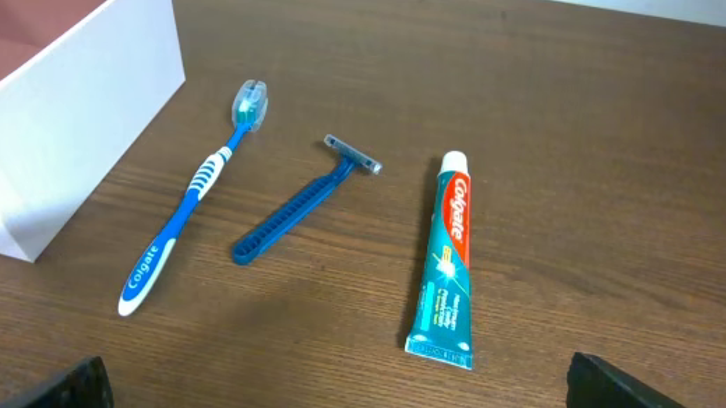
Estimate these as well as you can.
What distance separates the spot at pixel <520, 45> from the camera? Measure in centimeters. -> Around 47.9 centimeters.
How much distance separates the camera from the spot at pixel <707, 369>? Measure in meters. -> About 0.253 meters from the camera.
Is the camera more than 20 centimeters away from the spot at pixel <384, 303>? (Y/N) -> Y
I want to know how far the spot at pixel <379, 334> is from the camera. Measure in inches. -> Approximately 9.4 inches.
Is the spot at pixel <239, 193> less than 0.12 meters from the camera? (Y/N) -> N
